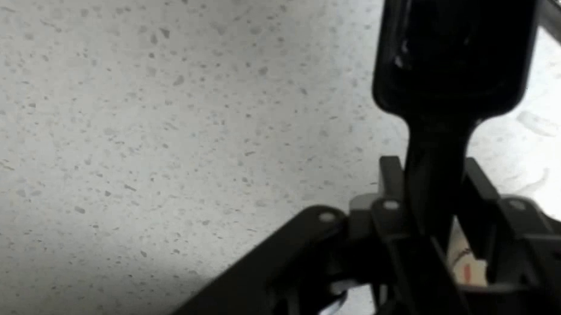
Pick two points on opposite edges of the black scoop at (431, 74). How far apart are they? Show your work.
Physical size ≈ 4.4 cm
Opposite edges: (375, 65), (524, 90)
Apparent size = √((524 - 375)² + (90 - 65)²) = 151 px
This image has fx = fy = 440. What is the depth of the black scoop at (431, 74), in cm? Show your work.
Distance from the camera = focal length × physical size / apparent size = 440 × 4.4 / 151 = 12.8 cm
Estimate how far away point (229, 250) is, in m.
0.255
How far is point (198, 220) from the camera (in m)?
0.241
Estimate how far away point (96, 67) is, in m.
0.189
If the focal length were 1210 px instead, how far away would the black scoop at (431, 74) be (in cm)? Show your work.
Distance from the camera = focal length × physical size / apparent size = 1210 × 4.4 / 151 = 35.3 cm
